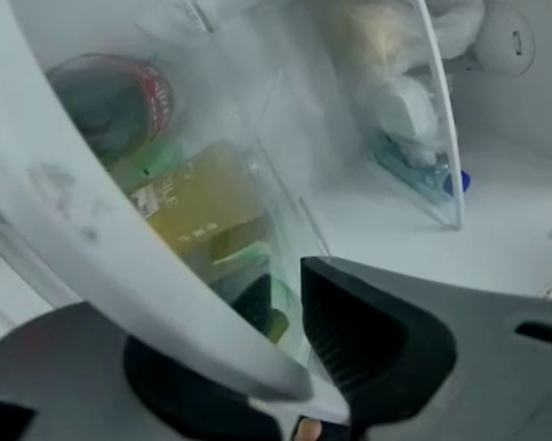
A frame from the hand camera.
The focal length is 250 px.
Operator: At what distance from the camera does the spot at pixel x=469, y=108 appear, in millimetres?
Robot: It's roughly 390 millimetres from the lens.
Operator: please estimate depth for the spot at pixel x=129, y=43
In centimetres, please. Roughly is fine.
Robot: Estimated at 21 centimetres.
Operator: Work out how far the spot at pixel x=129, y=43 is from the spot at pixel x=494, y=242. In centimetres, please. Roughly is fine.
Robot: Roughly 54 centimetres in a straight line.
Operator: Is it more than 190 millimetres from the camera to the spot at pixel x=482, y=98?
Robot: yes
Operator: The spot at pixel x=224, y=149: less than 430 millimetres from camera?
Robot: yes
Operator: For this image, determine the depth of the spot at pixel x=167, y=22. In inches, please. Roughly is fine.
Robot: I'd say 8 inches.
